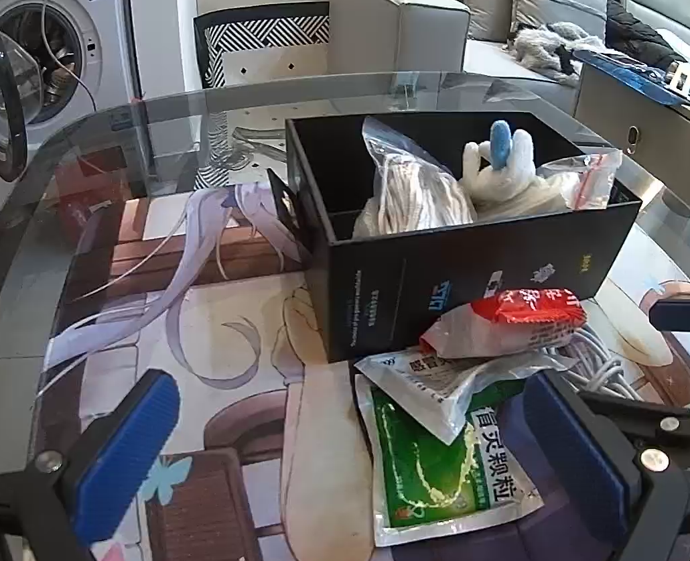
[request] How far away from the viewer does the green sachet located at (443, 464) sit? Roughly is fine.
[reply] 0.15 m, roughly.
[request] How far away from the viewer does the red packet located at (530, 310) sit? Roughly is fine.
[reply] 0.14 m, roughly.
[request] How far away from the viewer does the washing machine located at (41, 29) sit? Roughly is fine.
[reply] 0.70 m, roughly.
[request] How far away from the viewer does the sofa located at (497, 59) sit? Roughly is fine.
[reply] 1.03 m, roughly.
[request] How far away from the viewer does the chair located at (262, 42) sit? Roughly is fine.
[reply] 1.39 m, roughly.
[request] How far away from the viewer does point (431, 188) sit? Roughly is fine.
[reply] 0.22 m, roughly.
